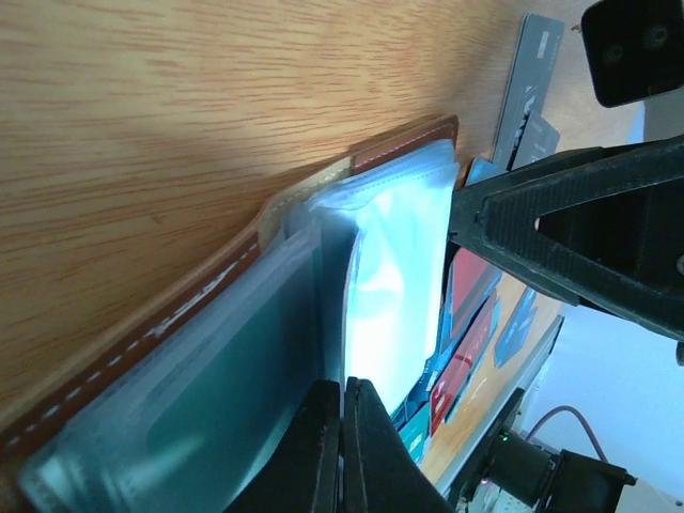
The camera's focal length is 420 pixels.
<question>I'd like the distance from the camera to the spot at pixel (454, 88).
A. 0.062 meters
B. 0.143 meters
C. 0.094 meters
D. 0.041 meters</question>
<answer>B</answer>
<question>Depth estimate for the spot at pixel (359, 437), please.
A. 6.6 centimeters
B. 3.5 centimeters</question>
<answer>A</answer>
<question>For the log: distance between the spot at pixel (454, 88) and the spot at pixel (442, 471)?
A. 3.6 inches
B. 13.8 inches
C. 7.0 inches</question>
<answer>B</answer>
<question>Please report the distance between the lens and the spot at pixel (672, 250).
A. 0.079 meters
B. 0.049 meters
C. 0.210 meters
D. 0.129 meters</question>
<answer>D</answer>
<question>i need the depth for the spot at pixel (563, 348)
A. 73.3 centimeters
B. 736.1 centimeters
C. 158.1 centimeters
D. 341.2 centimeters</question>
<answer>A</answer>
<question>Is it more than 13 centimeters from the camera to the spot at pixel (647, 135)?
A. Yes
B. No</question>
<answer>A</answer>
